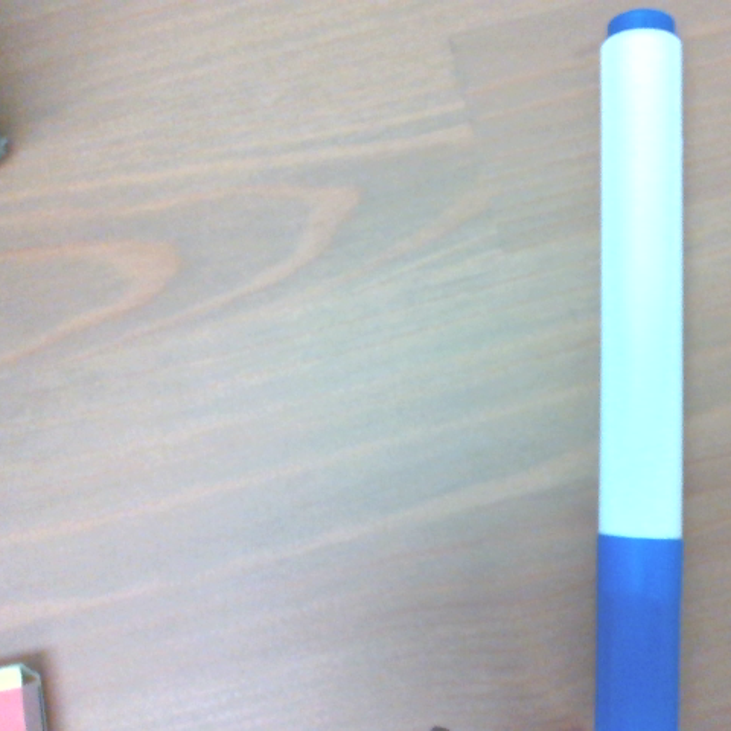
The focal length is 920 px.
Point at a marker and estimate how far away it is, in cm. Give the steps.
Position in the image: (641, 288)
Endpoints: (601, 369), (683, 370)
Size in the image = √((683 - 601)² + (370 - 369)²) = 82 px
True size ≈ 1.4 cm
Depth = focal length × true size / size in the image = 920 × 1.4 / 82 = 15.7 cm
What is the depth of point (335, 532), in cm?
16.8
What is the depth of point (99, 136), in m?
0.182
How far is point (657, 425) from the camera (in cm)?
15.9
